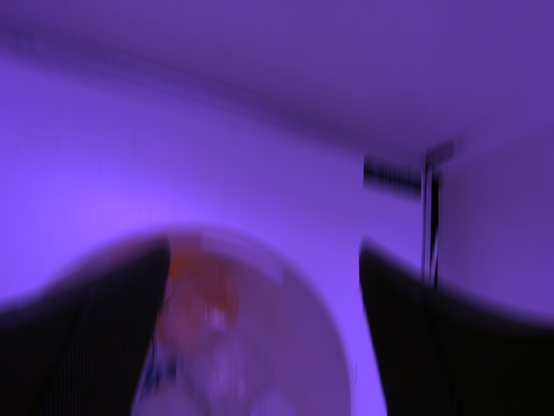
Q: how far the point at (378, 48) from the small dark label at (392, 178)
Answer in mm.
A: 224 mm
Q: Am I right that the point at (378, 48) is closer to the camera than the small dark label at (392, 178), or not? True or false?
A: true
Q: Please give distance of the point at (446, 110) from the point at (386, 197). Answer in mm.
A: 150 mm
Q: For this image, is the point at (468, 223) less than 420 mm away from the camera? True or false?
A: false
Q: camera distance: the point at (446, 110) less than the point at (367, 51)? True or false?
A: false
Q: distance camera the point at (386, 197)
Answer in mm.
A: 535 mm
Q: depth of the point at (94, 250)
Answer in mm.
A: 175 mm
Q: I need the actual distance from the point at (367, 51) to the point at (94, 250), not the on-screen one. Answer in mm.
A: 357 mm
